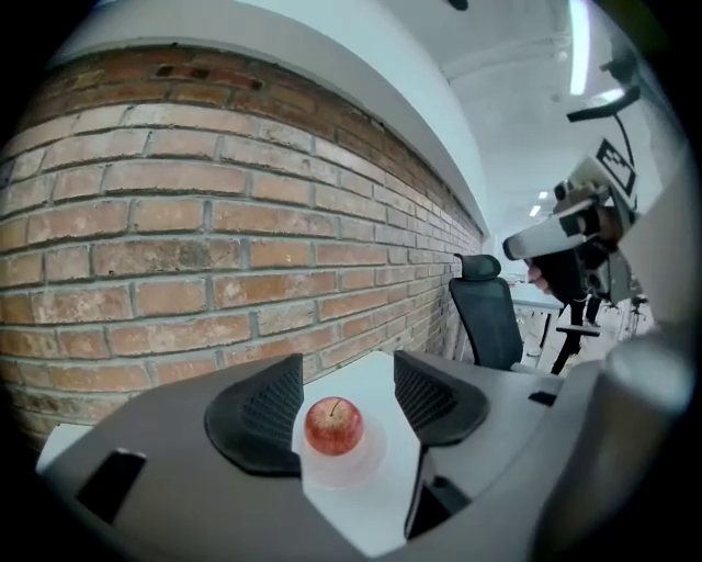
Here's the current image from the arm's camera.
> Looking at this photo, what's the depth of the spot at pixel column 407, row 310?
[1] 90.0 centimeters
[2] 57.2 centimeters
2
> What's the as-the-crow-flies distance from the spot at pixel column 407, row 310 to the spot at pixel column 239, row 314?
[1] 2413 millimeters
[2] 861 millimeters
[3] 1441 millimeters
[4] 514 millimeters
4
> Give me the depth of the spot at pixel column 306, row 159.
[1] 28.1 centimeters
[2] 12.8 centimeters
1
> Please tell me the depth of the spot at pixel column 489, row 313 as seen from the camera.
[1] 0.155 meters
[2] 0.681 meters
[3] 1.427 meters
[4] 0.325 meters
2
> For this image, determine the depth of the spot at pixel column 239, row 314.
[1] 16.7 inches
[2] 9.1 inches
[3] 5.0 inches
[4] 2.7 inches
2
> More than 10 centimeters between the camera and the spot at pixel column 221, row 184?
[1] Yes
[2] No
1
